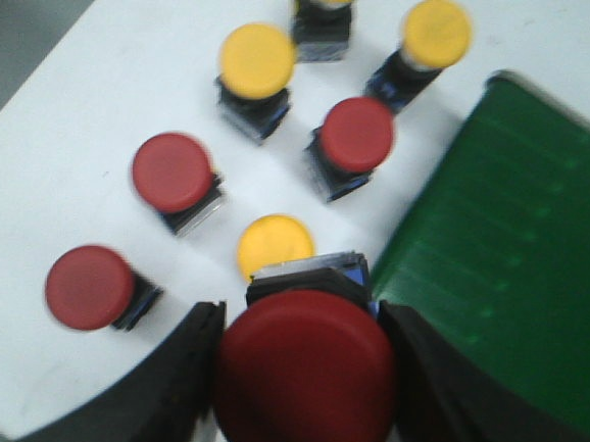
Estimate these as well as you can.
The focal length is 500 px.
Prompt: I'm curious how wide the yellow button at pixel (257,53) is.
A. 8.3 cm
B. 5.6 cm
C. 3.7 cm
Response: C

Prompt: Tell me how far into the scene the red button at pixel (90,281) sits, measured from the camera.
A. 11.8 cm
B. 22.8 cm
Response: B

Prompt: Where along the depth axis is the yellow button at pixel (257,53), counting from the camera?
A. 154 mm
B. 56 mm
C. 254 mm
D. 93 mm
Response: C

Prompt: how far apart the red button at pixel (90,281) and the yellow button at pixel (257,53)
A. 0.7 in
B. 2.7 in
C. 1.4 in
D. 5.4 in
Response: D

